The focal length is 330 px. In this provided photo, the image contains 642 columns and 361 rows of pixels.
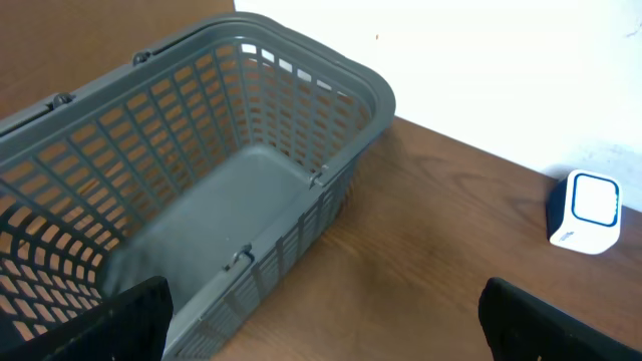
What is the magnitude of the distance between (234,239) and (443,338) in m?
0.363

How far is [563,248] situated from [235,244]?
0.578 metres

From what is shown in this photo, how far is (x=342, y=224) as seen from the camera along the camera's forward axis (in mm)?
590

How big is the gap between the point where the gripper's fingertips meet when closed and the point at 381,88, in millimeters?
327

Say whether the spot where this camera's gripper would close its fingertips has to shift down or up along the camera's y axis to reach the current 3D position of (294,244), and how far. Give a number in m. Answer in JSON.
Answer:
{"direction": "down", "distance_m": 0.043}

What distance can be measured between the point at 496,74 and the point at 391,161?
245 mm

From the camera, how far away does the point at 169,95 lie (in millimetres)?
455

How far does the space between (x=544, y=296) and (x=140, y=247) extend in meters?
0.662

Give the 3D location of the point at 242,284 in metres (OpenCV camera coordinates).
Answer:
(-0.072, 0.092, 0.289)

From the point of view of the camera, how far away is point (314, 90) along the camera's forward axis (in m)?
0.457

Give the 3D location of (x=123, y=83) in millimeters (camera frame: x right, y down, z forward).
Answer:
(-238, -116, 385)

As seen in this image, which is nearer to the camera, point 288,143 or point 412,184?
point 288,143

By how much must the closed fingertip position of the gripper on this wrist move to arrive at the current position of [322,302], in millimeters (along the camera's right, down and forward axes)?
(-1, 158, 417)

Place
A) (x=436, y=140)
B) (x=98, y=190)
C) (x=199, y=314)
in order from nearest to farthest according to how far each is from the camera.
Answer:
1. (x=199, y=314)
2. (x=98, y=190)
3. (x=436, y=140)

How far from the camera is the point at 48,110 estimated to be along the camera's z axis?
0.340 metres

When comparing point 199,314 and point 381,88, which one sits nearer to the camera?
point 199,314

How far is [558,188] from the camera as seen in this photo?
23.48 inches

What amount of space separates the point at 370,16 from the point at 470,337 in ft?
1.896

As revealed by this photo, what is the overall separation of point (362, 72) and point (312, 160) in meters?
0.211

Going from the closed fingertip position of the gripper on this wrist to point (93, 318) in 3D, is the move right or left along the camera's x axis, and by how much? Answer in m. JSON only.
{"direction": "left", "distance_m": 0.049}

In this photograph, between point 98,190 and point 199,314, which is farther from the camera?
point 98,190

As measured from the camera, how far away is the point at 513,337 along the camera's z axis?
3.16 inches

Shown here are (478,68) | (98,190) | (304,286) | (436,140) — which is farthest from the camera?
(436,140)

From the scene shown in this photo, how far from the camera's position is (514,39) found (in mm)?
522

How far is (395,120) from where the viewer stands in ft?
2.435

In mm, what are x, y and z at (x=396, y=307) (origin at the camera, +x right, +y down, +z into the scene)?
(115, 199, 512)

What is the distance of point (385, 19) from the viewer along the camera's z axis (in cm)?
60.3
